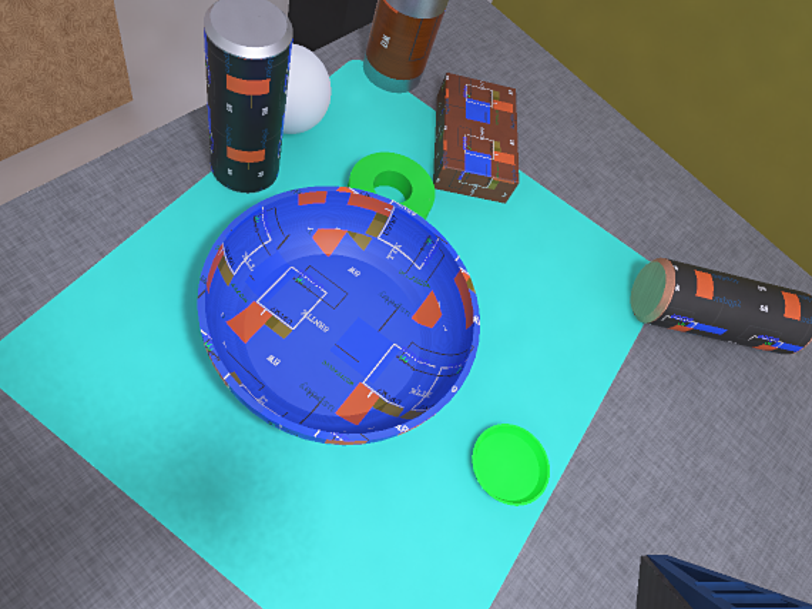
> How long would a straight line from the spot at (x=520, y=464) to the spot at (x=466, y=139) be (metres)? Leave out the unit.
0.269
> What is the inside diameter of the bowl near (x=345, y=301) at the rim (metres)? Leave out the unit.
0.175
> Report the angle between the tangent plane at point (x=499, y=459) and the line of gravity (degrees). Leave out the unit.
90
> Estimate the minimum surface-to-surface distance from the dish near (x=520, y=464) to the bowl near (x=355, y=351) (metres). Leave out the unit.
0.043
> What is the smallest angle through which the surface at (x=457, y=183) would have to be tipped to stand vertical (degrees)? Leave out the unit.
0
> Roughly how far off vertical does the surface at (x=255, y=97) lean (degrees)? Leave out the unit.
0
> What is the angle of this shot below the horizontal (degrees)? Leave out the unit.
58
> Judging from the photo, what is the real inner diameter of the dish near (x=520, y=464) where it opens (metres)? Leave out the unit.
0.053
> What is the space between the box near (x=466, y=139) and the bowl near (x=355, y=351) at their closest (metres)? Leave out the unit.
0.077
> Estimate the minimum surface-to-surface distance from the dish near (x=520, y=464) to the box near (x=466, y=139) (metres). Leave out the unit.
0.202
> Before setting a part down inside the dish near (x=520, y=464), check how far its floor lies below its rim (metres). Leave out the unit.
0.007
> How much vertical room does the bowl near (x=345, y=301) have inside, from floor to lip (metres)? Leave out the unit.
0.044
